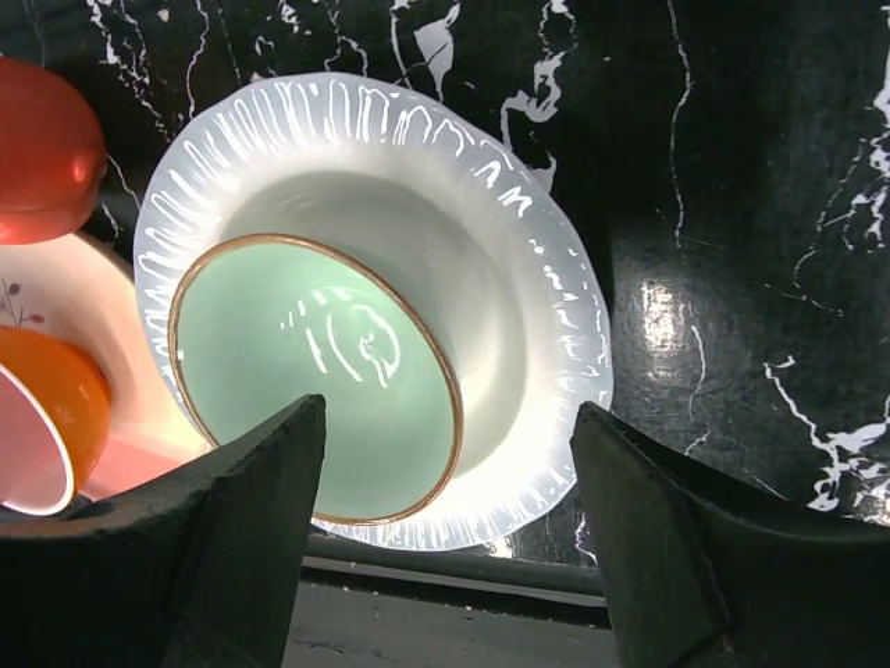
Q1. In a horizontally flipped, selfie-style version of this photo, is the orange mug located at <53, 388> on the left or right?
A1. Right.

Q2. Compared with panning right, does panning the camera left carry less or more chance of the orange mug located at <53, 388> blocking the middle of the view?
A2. More.

